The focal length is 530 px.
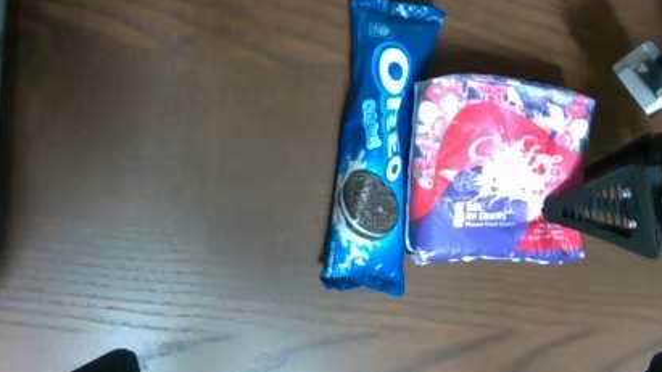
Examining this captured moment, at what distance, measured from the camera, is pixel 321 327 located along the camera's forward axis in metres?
0.371

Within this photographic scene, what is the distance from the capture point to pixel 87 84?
0.326m

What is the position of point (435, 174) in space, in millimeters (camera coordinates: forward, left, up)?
(329, -67, 7)

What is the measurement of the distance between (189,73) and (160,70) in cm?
1.7

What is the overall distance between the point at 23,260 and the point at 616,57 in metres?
0.449

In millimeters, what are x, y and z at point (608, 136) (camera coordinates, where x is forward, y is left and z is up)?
(414, -231, 42)

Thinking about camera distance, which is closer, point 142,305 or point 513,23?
point 142,305

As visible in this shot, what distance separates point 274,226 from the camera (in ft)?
1.174

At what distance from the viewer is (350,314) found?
0.375 metres

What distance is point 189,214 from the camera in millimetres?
345

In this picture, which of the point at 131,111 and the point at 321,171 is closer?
the point at 131,111

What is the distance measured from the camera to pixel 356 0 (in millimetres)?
343

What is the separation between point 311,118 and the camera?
358 mm

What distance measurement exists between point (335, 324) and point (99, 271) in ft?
0.515

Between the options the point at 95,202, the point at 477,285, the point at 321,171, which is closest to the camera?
the point at 95,202

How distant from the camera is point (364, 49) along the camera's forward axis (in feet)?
1.111

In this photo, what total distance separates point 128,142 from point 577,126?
0.289m

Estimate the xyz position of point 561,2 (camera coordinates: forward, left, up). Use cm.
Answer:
(39.4, -18.1, 14.4)

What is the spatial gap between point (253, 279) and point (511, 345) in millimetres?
215

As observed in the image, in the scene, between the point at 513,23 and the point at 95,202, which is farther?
the point at 513,23

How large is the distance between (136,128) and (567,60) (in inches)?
12.58

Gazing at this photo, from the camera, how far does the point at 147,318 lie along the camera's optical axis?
34.4 cm

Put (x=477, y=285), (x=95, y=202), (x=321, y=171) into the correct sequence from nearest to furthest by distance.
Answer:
(x=95, y=202) → (x=321, y=171) → (x=477, y=285)
